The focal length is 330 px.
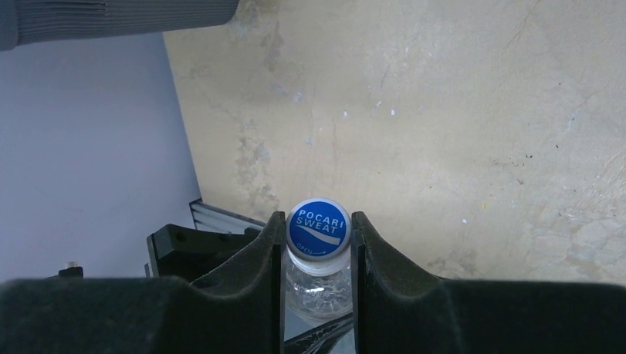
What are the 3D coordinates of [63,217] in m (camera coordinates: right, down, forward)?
(-0.445, 0.072, 0.602)

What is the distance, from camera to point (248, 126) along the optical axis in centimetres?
59.8

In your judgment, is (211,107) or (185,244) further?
(211,107)

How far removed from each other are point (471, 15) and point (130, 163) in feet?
2.12

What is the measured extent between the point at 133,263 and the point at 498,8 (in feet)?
2.54

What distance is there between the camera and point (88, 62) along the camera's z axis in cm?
59.4

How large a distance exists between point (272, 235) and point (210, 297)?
6.8 centimetres

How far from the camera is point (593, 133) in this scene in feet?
1.00

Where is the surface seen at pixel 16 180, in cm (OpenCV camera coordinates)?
(-47.5, 0.5, 54.3)

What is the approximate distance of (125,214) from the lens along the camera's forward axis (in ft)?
2.26

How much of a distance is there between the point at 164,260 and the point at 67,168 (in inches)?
20.77

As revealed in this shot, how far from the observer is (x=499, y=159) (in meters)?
0.36

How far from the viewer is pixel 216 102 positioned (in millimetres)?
630

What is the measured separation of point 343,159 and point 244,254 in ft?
1.34

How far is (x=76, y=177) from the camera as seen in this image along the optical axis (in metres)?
0.61

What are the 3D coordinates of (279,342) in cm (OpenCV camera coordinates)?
(-1.0, 5.1, 10.3)

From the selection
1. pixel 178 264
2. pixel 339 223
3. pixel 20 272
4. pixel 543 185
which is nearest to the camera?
pixel 339 223

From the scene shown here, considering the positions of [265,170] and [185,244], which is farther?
[265,170]

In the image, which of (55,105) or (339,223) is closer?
(339,223)

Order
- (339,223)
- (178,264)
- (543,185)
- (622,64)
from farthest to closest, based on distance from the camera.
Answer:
(543,185) → (622,64) → (178,264) → (339,223)

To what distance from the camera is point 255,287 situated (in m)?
0.07

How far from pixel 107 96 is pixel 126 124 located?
0.06m

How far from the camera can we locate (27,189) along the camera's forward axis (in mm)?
555
